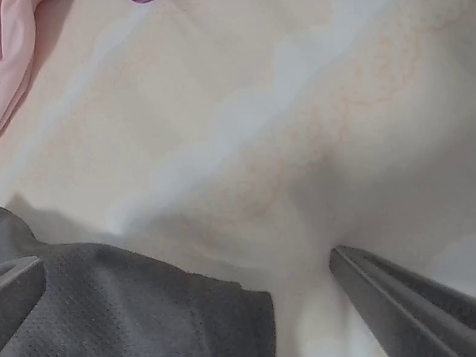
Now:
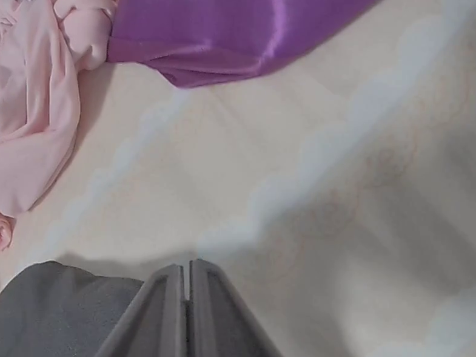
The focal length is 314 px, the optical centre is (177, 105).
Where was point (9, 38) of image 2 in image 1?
out of view
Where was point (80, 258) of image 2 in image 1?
[27, 206]
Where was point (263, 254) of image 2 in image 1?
[225, 188]
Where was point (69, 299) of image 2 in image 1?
[2, 242]
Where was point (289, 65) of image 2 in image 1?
out of view
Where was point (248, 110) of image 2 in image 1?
[213, 18]
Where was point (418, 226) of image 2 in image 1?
[427, 148]
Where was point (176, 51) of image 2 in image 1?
out of view
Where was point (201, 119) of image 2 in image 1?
[160, 34]
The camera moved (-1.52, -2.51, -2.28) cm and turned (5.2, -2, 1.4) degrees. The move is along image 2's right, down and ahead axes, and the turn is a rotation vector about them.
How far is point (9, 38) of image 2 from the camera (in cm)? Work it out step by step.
Match in image 1: out of view, so can't triangulate
Depth by eye ≈ 22.0 cm
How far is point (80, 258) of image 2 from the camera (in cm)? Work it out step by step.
Match in image 1: (27, 206)
Lens distortion: too large to triangulate
Depth by eye ≈ 18.1 cm
